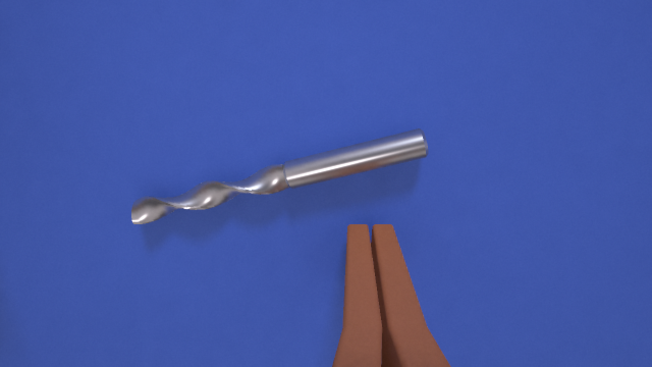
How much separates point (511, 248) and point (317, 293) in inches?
1.87

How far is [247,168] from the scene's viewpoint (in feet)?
0.280

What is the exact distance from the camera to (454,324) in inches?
4.32

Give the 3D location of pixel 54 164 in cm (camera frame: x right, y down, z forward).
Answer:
(-5.6, -0.4, 8.5)

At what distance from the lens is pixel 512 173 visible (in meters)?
0.085

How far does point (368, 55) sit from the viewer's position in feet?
0.239

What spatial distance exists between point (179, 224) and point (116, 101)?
1.17 inches

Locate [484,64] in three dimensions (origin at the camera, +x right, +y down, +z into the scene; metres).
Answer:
(0.028, -0.021, 0.073)

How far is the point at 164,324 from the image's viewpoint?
111mm

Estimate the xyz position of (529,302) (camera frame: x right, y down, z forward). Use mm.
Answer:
(51, 30, 105)

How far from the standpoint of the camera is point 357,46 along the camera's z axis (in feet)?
0.236

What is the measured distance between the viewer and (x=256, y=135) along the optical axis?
81mm

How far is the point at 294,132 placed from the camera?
0.081 meters

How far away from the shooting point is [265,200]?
8.9cm
